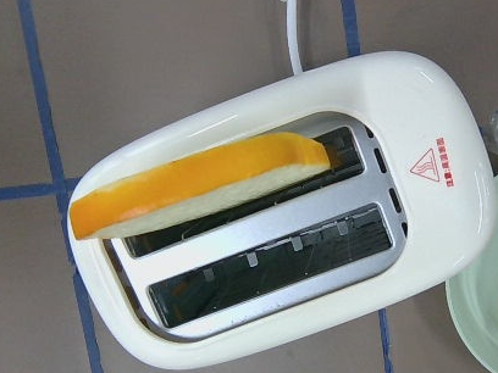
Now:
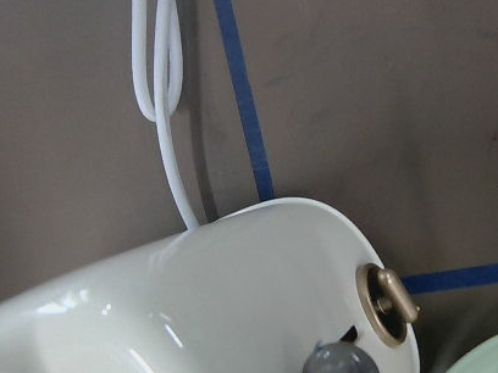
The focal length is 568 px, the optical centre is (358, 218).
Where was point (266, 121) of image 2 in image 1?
[361, 12]
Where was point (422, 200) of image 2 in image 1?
[468, 78]
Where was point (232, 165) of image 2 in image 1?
[330, 42]
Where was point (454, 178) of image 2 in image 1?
[490, 64]
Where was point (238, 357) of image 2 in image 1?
[466, 105]
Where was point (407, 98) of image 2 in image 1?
[465, 7]
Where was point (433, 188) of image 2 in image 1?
[476, 70]
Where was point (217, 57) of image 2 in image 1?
out of view
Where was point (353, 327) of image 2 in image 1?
hidden
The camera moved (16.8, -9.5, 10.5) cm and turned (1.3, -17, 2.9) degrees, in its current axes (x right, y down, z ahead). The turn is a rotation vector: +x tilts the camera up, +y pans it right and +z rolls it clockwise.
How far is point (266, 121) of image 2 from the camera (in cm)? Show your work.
In image 1: (361, 12)
Lens distortion: small
Without the rotation = (361, 12) rotated by (-1.3, 17, -2.9) degrees = (523, 14)
Parallax in x = 523 - 266 = 257 px
Pixels from centre = 523 - 358 = 165 px
Depth = (focal length × move right - pixels from centre × move ahead) / parallax = (568 × 16.8 - 165 × 10.5) / 257 = (9542.4 - 1732.5) / 257 = 7809.9 / 257 = 30.4 cm
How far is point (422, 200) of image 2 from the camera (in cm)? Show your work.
In image 1: (468, 78)
Lens distortion: small
Without the rotation = (468, 78) rotated by (-1.3, 17, -2.9) degrees = (650, 67)
Parallax in x = 650 - 422 = 228 px
Pixels from centre = 650 - 358 = 292 px
Depth = (focal length × move right - pixels from centre × move ahead) / parallax = (568 × 16.8 - 292 × 10.5) / 228 = (9542.4 - 3066) / 228 = 6476.4 / 228 = 28.4 cm
